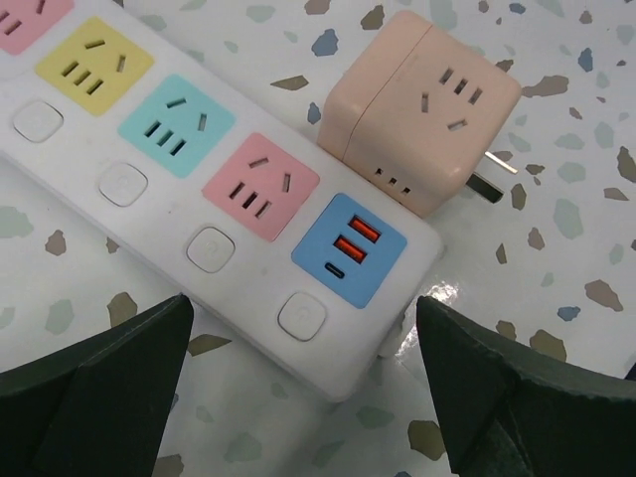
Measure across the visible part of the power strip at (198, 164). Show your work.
True size ≈ 7.5 cm
Edges: (135, 253), (246, 98)
Size in the image = sqrt((246 - 135)^2 + (253 - 98)^2) = 191 px
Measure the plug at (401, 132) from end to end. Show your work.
True size ≈ 6.0 cm
Edges: (368, 181), (463, 45)
Size in the image = sqrt((463 - 368)^2 + (181 - 45)^2) = 166 px
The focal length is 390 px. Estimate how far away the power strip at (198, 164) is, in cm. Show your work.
Distance from the camera = focal length * true size / size in the image = 390 * 7.5 / 191 = 15.3 cm
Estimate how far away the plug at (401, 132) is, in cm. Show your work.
Distance from the camera = focal length * true size / size in the image = 390 * 6.0 / 166 = 14.1 cm
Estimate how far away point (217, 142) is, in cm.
15.2
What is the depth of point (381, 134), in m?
0.132
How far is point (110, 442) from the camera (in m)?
0.091
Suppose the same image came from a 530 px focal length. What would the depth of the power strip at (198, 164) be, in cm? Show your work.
Distance from the camera = focal length * true size / size in the image = 530 * 7.5 / 191 = 20.8 cm
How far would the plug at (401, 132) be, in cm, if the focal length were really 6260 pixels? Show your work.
Distance from the camera = focal length * true size / size in the image = 6260 * 6.0 / 166 = 226.3 cm
